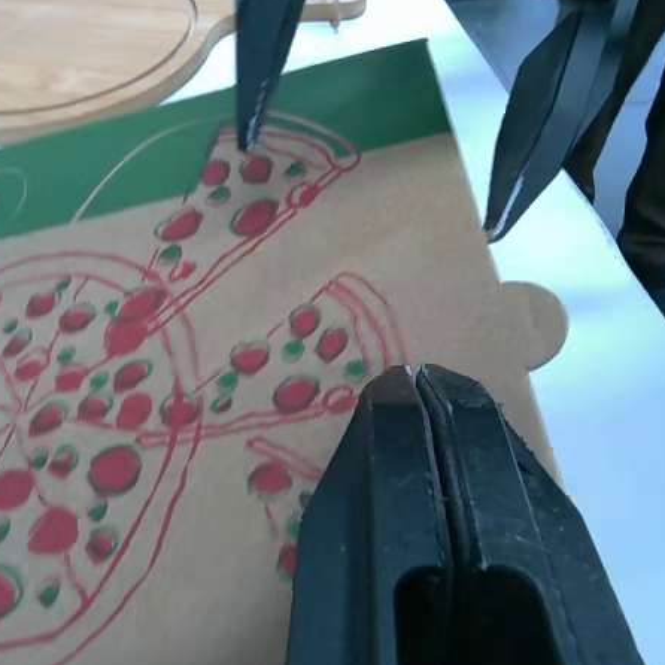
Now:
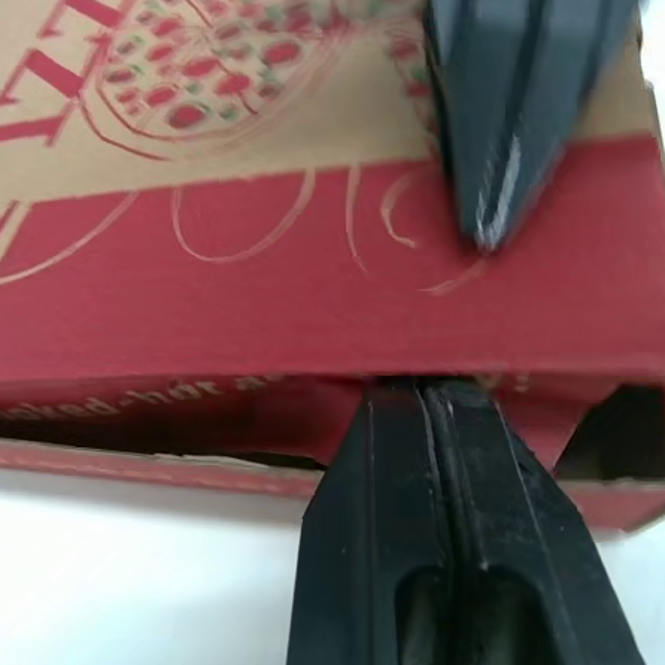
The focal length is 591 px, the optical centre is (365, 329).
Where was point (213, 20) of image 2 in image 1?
[25, 395]
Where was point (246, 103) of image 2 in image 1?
[73, 574]
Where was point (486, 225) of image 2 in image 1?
moved
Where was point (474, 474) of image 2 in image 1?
on the gripper
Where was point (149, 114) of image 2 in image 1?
out of view
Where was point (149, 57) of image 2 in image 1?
out of view
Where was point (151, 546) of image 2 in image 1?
out of view
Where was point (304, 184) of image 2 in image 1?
out of view
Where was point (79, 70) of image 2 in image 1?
out of view
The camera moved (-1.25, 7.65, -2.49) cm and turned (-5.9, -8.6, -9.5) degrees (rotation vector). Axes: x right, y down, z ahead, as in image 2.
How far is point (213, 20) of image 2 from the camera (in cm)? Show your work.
In image 1: (25, 395)
Lens distortion: small
With the camera's turn undone = (25, 395) rotated by (5.9, 8.6, 9.5) degrees = (134, 286)
Parallax in y = 286 - 20 = 266 px
Pixels from centre = 286 - 329 = -43 px
Depth = (focal length * move down - pixels from centre * move ahead) / parallax = (591 * 7.65 - (-43) * (-2.49)) / 266 = (4521.15 - 107.07) / 266 = 4414.08 / 266 = 16.6 cm
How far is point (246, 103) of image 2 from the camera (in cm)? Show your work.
In image 1: (73, 574)
Lens distortion: small
With the camera's turn undone = (73, 574) rotated by (5.9, 8.6, 9.5) degrees = (156, 454)
Parallax in y = 454 - 103 = 351 px
Pixels from centre = 454 - 329 = 125 px
Depth = (focal length * move down - pixels from centre * move ahead) / parallax = (591 * 7.65 - 125 * (-2.49)) / 351 = (4521.15 - (-311.25)) / 351 = 4832.4 / 351 = 13.8 cm
